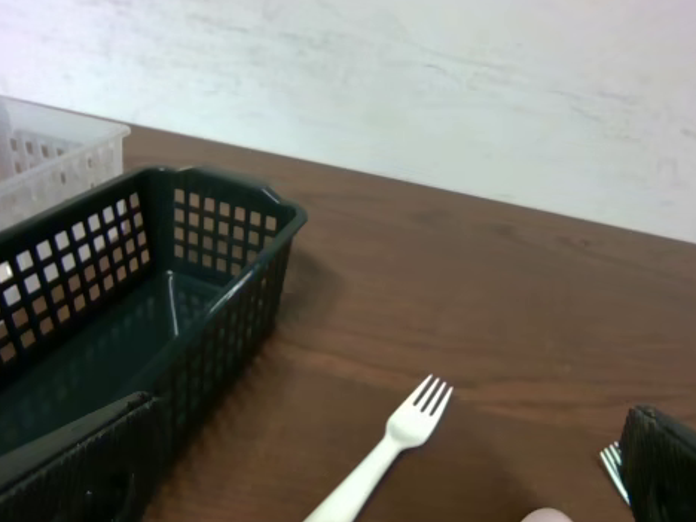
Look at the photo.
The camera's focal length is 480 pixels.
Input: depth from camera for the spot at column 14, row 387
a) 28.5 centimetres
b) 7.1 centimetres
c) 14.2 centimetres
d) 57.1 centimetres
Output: a
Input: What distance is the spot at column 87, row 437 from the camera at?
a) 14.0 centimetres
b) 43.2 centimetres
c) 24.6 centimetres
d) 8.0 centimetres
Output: d
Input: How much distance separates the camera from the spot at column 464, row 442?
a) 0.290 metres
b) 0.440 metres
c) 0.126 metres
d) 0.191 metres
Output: a
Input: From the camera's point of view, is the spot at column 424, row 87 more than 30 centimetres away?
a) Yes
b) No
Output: a
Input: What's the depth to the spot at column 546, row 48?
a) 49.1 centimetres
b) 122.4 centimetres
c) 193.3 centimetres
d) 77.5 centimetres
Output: a
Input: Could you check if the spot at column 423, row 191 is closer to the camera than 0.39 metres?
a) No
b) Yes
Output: a
